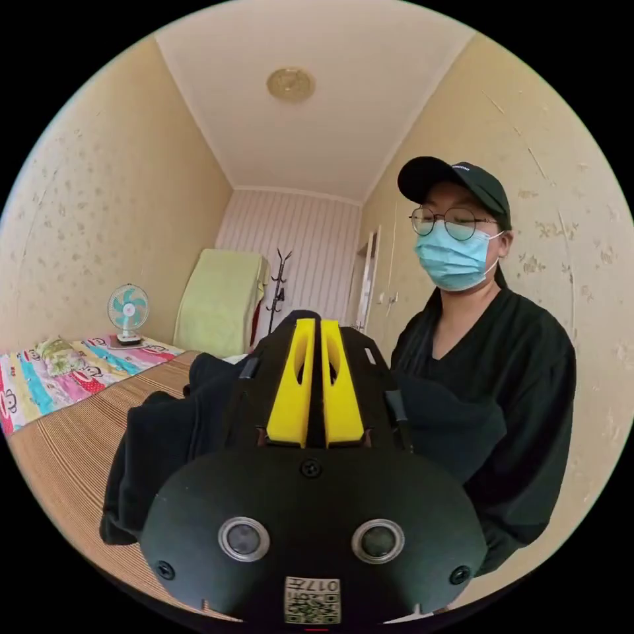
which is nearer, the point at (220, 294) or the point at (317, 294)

the point at (220, 294)

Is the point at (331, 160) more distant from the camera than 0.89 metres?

yep

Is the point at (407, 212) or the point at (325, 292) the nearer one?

the point at (407, 212)

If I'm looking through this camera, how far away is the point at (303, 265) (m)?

2.7 metres

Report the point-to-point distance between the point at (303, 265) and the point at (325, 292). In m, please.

0.5 metres

